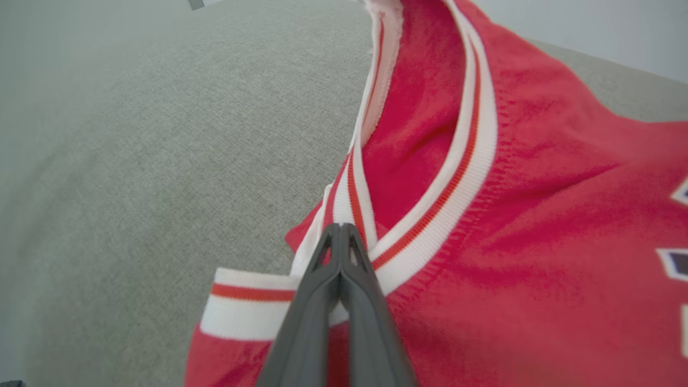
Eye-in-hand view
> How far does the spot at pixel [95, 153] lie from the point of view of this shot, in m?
0.201m
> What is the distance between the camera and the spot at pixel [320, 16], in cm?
30.4cm
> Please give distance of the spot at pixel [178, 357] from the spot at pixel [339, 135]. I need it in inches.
5.8in
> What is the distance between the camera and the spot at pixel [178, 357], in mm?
116mm
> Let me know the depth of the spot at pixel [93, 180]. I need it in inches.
7.2in
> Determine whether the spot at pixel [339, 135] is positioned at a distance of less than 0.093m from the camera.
nope
